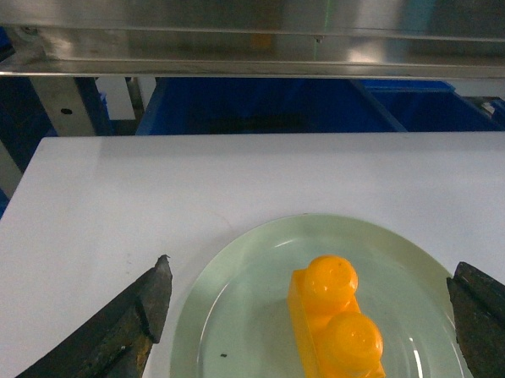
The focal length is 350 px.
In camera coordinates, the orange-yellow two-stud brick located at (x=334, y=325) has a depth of 6.2 inches.
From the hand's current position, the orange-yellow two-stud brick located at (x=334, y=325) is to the right.
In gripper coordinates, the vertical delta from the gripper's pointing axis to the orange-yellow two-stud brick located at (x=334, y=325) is 2.2 inches down.
